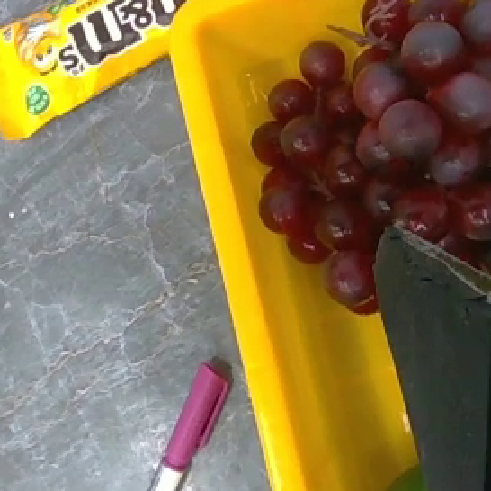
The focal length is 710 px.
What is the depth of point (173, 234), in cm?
32.9
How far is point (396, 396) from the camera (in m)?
0.284
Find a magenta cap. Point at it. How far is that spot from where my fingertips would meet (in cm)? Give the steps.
Where the fingertips would meet: at (173, 249), depth: about 14.9 cm
Magenta cap: at (213, 385), depth: about 29.9 cm
Forward = object depth - fingertip depth = 29.9 - 14.9 = 15.0 cm
Right of the fingertips: about 1.5 cm
Down from the fingertips: about 7.7 cm
Distance = sqrt(forward^2 + right^2 + down^2) = sqrt(15.0^2 + 1.5^2 + 7.7^2) = 16.9 cm
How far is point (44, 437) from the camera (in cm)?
32.9
